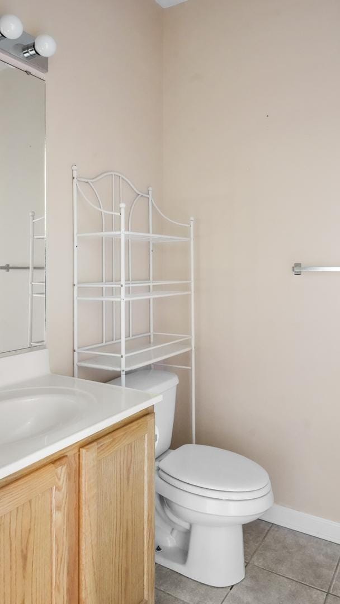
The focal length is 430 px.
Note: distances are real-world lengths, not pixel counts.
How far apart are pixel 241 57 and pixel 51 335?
5.31 ft

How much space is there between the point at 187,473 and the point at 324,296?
3.19 ft

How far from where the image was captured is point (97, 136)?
189 cm

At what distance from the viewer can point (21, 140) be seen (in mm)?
1524

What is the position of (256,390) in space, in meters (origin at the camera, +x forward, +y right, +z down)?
(2.15, 0.43, 0.44)

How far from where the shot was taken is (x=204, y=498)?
159cm

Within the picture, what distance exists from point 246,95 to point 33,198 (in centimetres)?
121

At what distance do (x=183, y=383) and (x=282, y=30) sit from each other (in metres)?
1.80

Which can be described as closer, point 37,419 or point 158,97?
point 37,419

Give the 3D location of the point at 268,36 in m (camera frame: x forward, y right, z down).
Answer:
(2.05, 0.47, -1.25)

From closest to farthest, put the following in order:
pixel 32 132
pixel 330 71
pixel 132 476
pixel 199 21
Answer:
pixel 132 476 < pixel 32 132 < pixel 330 71 < pixel 199 21

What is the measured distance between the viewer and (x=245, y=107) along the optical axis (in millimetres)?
2131

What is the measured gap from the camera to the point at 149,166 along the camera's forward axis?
89.7 inches

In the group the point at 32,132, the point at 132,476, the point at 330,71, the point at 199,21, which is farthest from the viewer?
the point at 199,21

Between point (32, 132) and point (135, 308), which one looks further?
point (135, 308)

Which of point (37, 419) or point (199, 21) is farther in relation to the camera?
point (199, 21)

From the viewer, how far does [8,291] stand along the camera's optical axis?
1.49 metres

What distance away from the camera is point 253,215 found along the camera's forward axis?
2.12 metres

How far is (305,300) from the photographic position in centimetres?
200

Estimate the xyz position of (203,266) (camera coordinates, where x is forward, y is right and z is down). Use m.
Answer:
(2.29, 0.18, -0.19)

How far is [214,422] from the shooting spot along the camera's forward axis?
7.47 ft

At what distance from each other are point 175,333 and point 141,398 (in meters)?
1.05

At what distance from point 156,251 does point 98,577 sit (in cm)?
157
